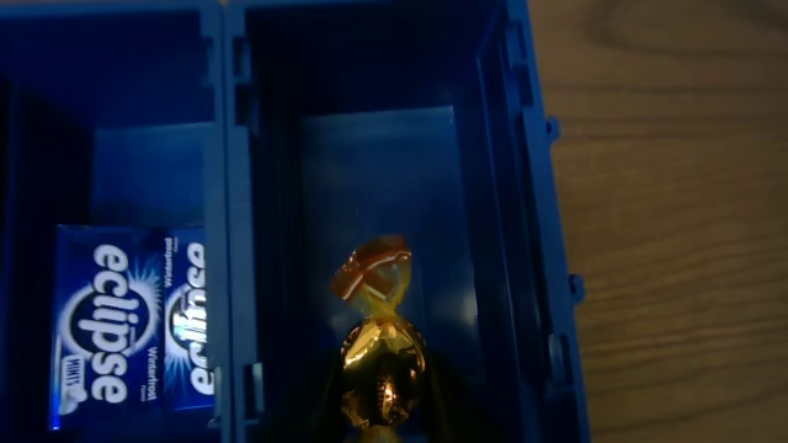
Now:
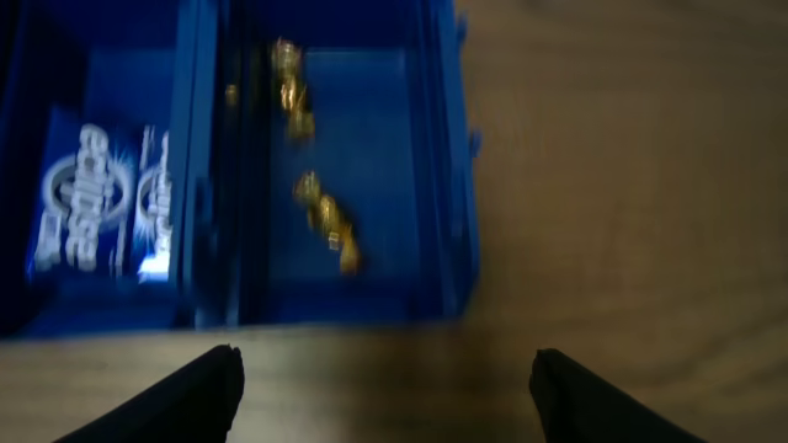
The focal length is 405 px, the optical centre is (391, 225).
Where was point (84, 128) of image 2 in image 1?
[98, 249]
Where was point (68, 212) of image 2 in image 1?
[91, 350]
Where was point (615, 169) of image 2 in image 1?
[700, 236]
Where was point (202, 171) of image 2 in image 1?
[250, 355]
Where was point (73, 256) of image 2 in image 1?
[101, 401]
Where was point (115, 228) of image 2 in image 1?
[144, 357]
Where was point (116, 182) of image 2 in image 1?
[140, 304]
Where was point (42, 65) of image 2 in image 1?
[44, 169]
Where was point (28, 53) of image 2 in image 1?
[28, 161]
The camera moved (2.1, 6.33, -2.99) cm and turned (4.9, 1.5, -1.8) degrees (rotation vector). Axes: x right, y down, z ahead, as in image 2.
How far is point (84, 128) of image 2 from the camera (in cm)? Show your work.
Match in image 1: (98, 249)
Lens distortion: small
Without the rotation = (98, 249) rotated by (-4.9, -1.5, 1.8) degrees = (78, 275)
Parallax in y = 275 - 128 = 147 px
Pixels from centre = 275 - 225 = 50 px
Depth = (focal length * move down - pixels from centre * move ahead) / parallax = (405 * 6.33 - 50 * (-2.99)) / 147 = (2563.65 - (-149.5)) / 147 = 2713.15 / 147 = 18.5 cm
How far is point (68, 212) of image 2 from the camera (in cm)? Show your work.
Match in image 1: (91, 350)
Lens distortion: small
Without the rotation = (91, 350) rotated by (-4.9, -1.5, 1.8) degrees = (60, 382)
Parallax in y = 382 - 212 = 170 px
Pixels from centre = 382 - 225 = 157 px
Depth = (focal length * move down - pixels from centre * move ahead) / parallax = (405 * 6.33 - 157 * (-2.99)) / 170 = (2563.65 - (-469.43)) / 170 = 3033.08 / 170 = 17.8 cm
